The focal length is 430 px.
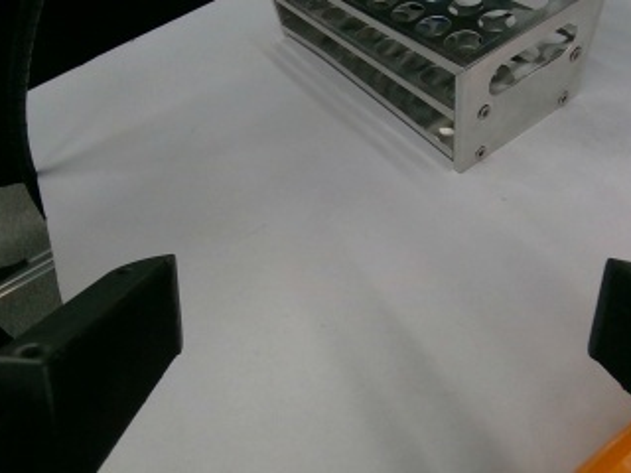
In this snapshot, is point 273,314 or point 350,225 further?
point 350,225

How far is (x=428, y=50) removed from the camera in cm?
22.0

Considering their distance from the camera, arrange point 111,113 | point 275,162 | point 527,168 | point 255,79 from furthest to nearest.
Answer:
point 111,113 > point 255,79 > point 275,162 > point 527,168

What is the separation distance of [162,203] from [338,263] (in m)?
0.144

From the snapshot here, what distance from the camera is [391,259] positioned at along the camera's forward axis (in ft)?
0.783

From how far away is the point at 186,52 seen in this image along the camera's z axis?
430 mm

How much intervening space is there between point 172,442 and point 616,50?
0.371 meters

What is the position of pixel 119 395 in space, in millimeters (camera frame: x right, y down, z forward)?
(-33, 27, 73)

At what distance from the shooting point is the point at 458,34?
8.67 inches

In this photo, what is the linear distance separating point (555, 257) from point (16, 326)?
131.0cm

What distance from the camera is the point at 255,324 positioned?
238 mm

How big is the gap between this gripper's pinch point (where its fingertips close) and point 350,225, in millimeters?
149

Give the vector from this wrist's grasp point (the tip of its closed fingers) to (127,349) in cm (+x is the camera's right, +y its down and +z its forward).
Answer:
(-4.8, 1.3, -3.6)

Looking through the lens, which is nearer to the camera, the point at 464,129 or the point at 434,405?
the point at 434,405

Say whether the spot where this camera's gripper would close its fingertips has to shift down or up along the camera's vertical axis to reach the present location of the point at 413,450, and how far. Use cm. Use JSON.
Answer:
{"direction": "down", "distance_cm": 8.6}

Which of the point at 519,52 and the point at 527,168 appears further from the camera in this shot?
the point at 527,168

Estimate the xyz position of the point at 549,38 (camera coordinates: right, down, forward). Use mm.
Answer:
(132, -112, 232)

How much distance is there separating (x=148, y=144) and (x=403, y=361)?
0.271 meters

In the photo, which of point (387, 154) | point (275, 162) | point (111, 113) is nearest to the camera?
point (387, 154)

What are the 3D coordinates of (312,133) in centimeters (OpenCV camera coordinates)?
(-0.2, -7.6, 31.6)

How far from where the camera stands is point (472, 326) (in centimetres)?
20.5

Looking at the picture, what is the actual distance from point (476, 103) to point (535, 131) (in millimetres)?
67

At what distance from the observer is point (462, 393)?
0.189m

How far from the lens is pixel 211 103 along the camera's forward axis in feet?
1.212

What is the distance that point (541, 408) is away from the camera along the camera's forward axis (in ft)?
0.581

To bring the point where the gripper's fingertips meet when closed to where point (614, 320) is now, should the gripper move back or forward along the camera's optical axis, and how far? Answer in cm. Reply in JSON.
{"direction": "back", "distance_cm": 2.9}

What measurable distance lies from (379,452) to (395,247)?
10.7 centimetres
